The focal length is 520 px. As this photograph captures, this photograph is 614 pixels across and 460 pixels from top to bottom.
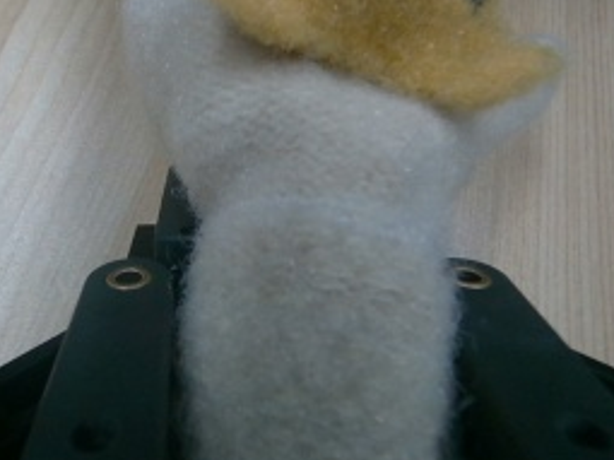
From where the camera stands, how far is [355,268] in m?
0.068

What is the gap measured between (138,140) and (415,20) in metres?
0.087

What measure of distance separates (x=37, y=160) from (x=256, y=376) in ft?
0.332

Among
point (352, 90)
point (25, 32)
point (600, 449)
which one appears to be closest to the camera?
point (600, 449)

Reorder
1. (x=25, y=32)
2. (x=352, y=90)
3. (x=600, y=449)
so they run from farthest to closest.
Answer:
(x=25, y=32) > (x=352, y=90) > (x=600, y=449)

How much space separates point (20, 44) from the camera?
14.4cm

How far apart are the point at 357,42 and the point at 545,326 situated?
4.8 centimetres

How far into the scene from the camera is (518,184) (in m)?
0.160

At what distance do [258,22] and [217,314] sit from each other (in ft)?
0.140

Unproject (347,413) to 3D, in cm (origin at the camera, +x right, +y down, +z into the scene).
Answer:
(0.5, 2.1, 6.3)

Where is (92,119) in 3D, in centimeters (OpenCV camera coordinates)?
(-6.0, -3.1, 13.9)

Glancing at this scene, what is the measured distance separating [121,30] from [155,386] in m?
0.130

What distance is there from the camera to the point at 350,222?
7.0 cm

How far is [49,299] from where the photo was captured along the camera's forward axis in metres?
0.119

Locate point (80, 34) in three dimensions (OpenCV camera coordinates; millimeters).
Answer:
(-69, -60, 149)

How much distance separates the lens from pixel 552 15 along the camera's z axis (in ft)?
0.626

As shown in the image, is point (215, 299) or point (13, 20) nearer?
point (215, 299)

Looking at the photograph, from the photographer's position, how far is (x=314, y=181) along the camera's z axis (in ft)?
0.239

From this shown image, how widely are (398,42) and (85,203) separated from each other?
9.0 centimetres

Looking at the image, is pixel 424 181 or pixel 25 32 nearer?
pixel 424 181

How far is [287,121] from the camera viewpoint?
0.075m

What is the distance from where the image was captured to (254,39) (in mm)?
78
